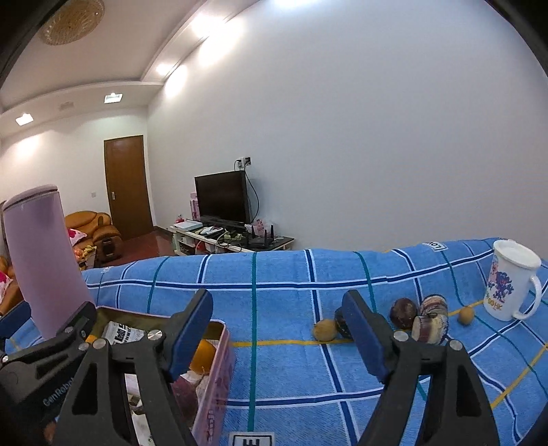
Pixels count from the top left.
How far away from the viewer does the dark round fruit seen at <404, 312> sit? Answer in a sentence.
It's about 20.9 cm away.

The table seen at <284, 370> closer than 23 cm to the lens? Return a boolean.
True

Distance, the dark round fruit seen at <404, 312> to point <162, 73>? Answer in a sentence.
It's about 392.1 cm.

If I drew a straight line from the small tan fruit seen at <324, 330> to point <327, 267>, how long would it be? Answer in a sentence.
That's roughly 9.4 cm.

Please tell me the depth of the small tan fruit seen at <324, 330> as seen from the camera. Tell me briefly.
Roughly 21.1 cm from the viewpoint.

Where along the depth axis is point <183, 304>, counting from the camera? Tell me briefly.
Estimated at 25.8 cm.

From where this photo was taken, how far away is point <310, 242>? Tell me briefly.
Depth: 152.8 cm.

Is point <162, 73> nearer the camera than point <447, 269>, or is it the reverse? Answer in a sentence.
Point <447, 269> is nearer the lens.

